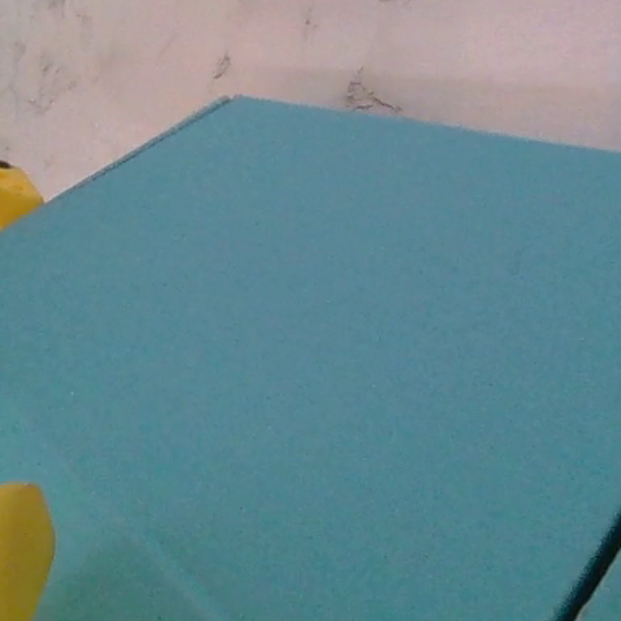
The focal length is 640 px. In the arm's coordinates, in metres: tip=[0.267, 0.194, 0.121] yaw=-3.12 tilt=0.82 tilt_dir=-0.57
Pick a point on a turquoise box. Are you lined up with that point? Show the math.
Turquoise box: pixel (347, 384)
Spot straight below the gripper: (366, 518)
Gap right in the picture ≈ -0.017 m
Gap up in the picture ≈ 0.016 m
Picture right, in the arm's axes = (cos(yaw), sin(yaw)) = (cos(-3.12), sin(-3.12)) = (-1.000, -0.022)
Picture up, in the arm's axes = (-sin(yaw), cos(yaw)) = (0.022, -1.000)
Move = gap right × picture right + gap up × picture up = -0.017 × (-1.000, -0.022) + 0.016 × (0.022, -1.000) = (0.017, -0.016) m
New position = tip + move = (0.267, 0.194) + (0.017, -0.016) = (0.284, 0.178) m
Length of the move = √(0.017² + (-0.016)²) = 0.023 m
Lined up (within 0.02 m)? 0.023 ≥ 0.02, so no
